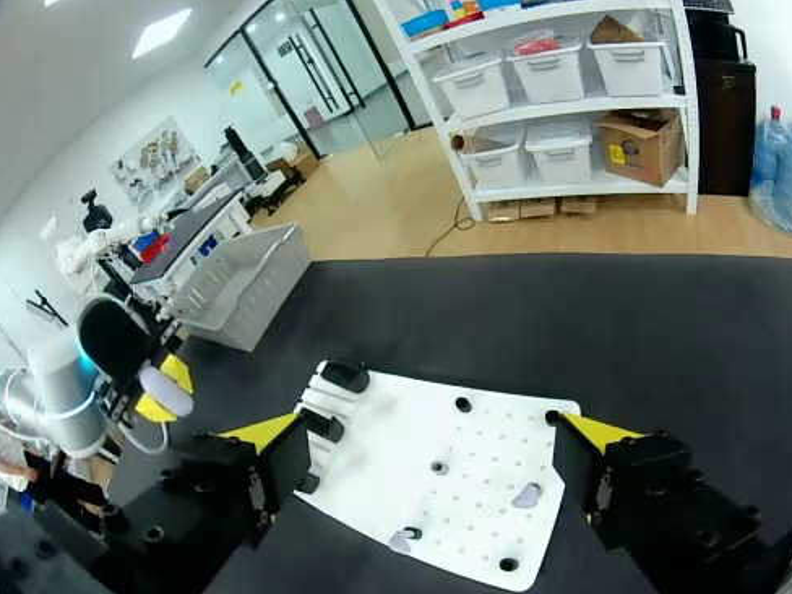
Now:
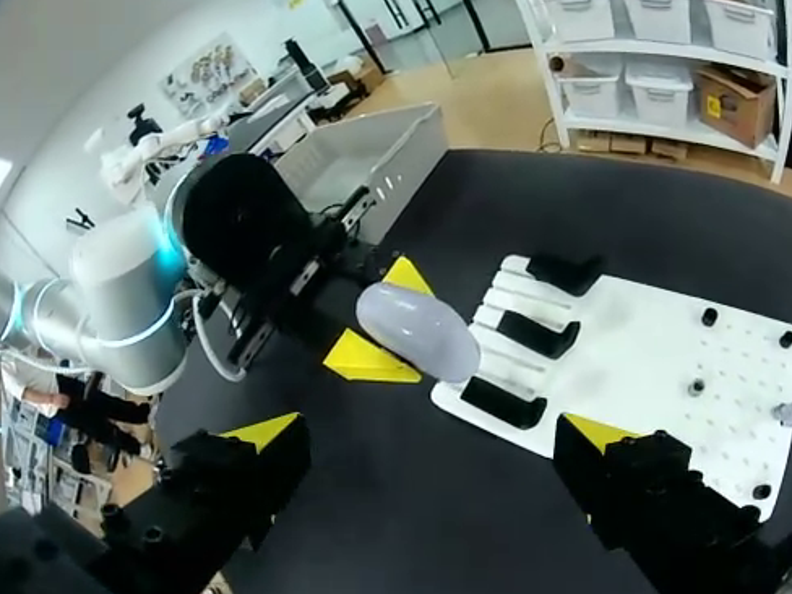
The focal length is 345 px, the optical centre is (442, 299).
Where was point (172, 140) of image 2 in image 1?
[117, 236]
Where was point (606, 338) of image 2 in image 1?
[376, 426]
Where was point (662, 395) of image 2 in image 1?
[412, 473]
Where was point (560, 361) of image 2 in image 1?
[339, 444]
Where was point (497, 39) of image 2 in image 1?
[421, 116]
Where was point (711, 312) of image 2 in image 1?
[462, 400]
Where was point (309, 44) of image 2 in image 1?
[248, 131]
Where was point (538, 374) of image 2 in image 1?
[325, 454]
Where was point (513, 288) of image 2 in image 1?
[321, 387]
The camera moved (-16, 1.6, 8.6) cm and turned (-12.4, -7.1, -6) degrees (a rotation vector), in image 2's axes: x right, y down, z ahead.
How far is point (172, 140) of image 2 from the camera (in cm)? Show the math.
Match in image 1: (117, 236)
Lens distortion: too large to triangulate
Estimated depth: about 107.5 cm
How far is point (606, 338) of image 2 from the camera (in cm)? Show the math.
Match in image 1: (376, 426)
Lens distortion: too large to triangulate
Estimated depth: about 24.5 cm
